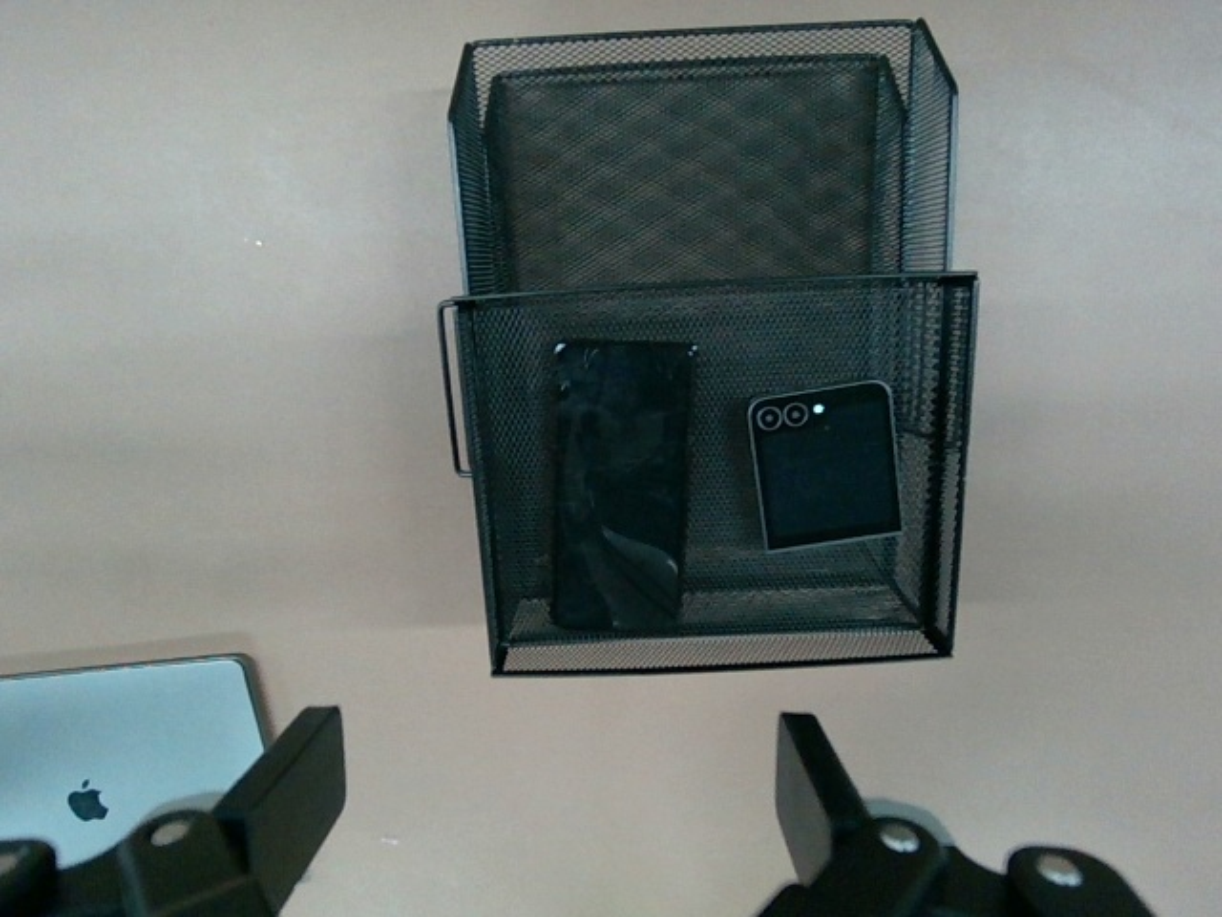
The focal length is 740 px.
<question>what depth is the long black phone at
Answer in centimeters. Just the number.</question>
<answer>38.2</answer>
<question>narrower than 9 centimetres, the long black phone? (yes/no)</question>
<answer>Yes.</answer>
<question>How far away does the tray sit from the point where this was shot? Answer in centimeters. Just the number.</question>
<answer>37.5</answer>
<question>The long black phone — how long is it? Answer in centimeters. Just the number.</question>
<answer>15.2</answer>
